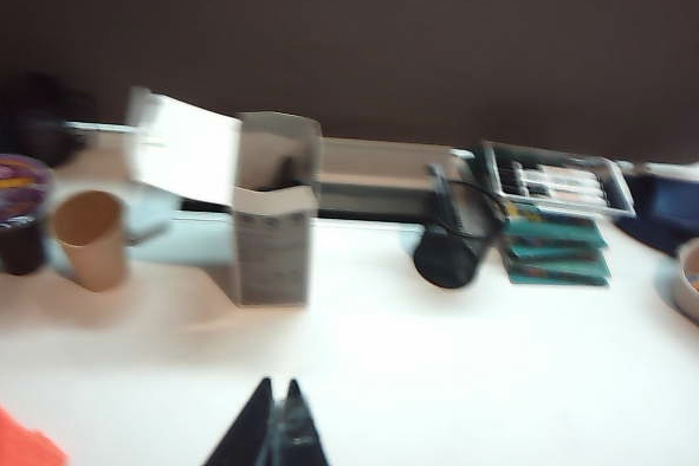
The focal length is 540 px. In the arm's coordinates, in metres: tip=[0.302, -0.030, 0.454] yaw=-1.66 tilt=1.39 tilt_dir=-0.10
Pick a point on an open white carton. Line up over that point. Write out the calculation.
Open white carton: pixel (274, 212)
Going straight down, the gripper lands: below the image
Gap right in the image ≈ -0.024 m
Gap up in the image ≈ 0.307 m
Image right, in the arm's axes = (cos(yaw), sin(yaw)) = (cos(-1.66), sin(-1.66)) = (-0.089, -0.996)
Image up, in the arm's axes = (-sin(yaw), cos(yaw)) = (0.996, -0.089)
Move = gap right * image right + gap up * image up = -0.024 * (-0.089, -0.996) + 0.307 * (0.996, -0.089) = (0.308, -0.003) m
Goal = tip + move = (0.302, -0.030) + (0.308, -0.003) = (0.610, -0.033) m
Length of the move = sqrt(0.308^2 + (-0.003)^2) = 0.308 m
Lined up before the move (within 0.02 m)? 0.308 >= 0.02, so no
